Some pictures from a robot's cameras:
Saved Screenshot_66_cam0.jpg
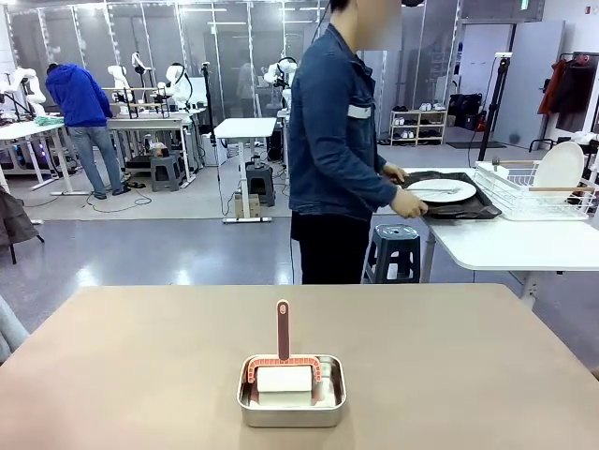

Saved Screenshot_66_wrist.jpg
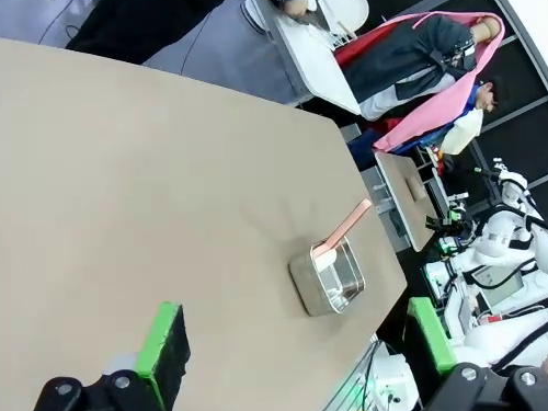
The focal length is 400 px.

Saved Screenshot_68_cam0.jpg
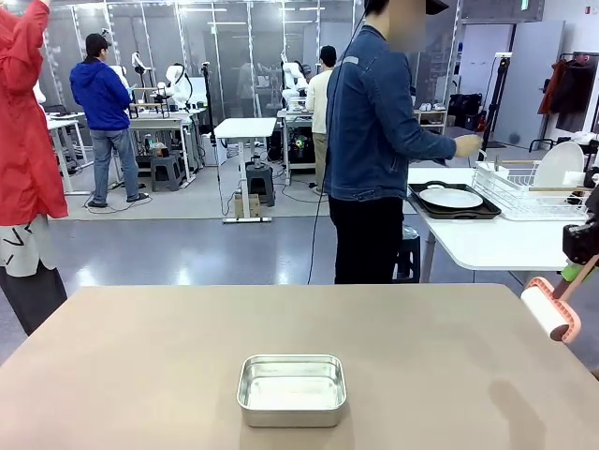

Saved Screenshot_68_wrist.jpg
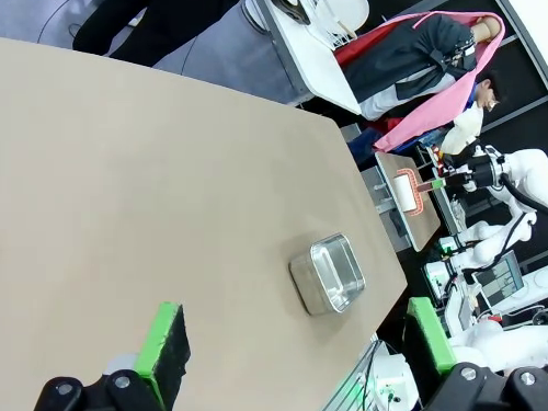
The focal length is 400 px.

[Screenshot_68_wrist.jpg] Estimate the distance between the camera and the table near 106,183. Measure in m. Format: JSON {"estimate_m": 0.434}
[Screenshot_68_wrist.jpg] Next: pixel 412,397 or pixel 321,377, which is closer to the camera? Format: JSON {"estimate": "pixel 321,377"}
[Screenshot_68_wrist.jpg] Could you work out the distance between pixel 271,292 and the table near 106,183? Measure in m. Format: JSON {"estimate_m": 0.303}
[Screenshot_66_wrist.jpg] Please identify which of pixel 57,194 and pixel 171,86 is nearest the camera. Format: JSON {"estimate": "pixel 57,194"}
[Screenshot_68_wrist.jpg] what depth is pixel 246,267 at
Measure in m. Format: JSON {"estimate_m": 0.585}
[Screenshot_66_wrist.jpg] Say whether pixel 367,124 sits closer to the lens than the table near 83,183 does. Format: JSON {"estimate": false}
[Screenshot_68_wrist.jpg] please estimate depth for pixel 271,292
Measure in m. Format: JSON {"estimate_m": 0.609}
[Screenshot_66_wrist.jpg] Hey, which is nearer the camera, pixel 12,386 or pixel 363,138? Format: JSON {"estimate": "pixel 12,386"}
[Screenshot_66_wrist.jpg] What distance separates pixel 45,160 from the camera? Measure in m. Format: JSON {"estimate_m": 0.373}
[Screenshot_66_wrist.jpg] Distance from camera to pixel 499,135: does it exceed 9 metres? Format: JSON {"estimate": false}
